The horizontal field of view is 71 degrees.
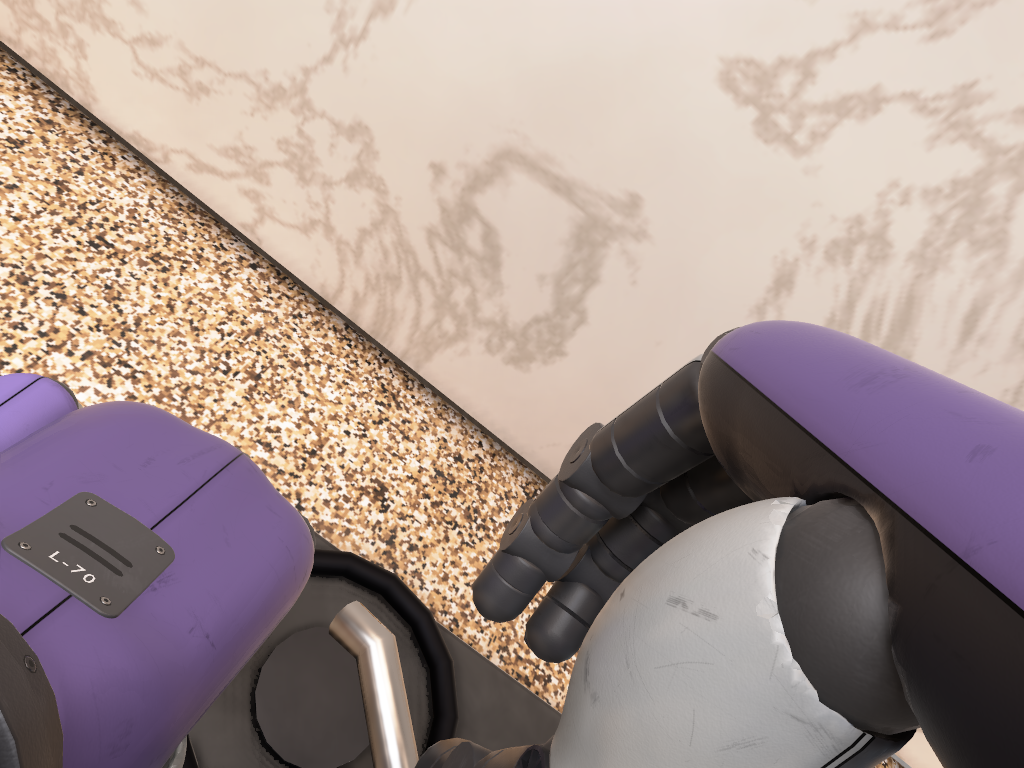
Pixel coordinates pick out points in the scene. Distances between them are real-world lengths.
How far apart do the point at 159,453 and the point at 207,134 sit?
50.9cm

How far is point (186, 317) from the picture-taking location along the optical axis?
0.66 metres

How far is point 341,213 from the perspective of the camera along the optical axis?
0.67 m

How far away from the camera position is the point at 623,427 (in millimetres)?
248

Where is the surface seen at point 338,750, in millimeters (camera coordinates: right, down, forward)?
(-124, 263, 513)

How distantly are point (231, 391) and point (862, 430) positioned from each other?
0.60m

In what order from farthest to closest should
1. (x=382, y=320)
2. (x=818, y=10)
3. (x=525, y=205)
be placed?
(x=382, y=320) > (x=525, y=205) > (x=818, y=10)

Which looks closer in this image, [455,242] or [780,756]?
[780,756]

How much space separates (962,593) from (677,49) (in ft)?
1.55

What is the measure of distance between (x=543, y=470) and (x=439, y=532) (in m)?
0.14

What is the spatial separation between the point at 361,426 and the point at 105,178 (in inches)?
13.49

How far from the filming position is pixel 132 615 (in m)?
0.19

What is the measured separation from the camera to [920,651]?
0.10 m

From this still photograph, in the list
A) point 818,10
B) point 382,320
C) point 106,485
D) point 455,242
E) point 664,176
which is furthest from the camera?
point 382,320

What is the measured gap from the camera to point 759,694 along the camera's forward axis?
0.12 m

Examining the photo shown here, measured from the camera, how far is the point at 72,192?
2.169 feet

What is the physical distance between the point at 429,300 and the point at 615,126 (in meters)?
0.25

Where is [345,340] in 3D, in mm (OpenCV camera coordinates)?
(-174, -46, 749)

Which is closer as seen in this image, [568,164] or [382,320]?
[568,164]

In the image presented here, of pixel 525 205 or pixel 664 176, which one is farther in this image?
pixel 525 205

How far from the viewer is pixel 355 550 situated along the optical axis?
0.63 meters

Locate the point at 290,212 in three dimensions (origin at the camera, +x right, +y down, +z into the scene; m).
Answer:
(-0.212, -0.164, 0.686)

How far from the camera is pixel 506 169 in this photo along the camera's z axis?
584 mm
